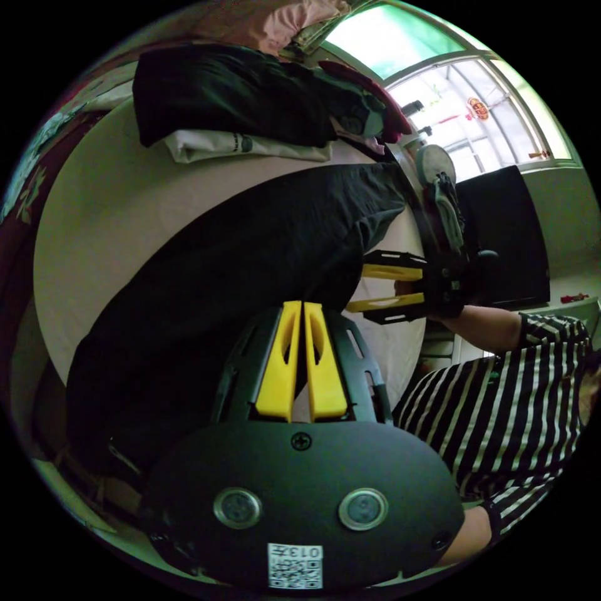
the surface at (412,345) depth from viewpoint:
66.4 centimetres
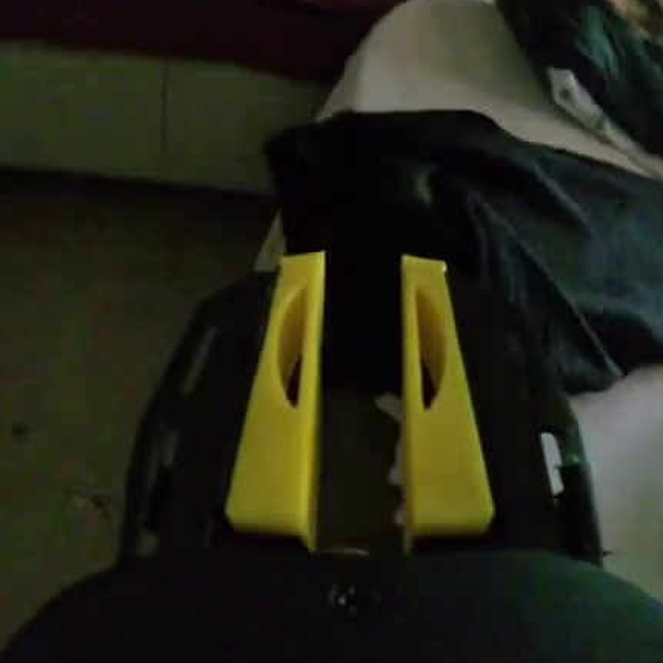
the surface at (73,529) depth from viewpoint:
101.2 centimetres
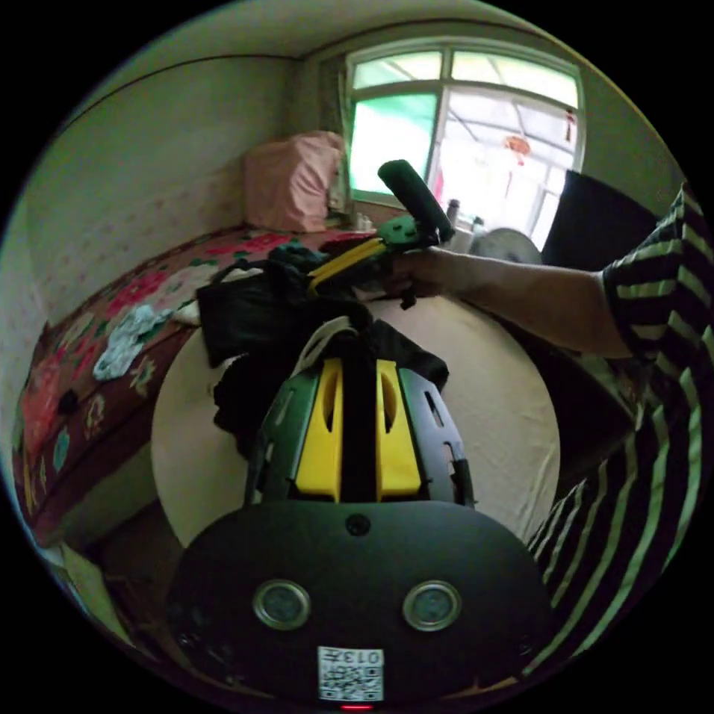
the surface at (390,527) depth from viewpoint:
4.4 centimetres
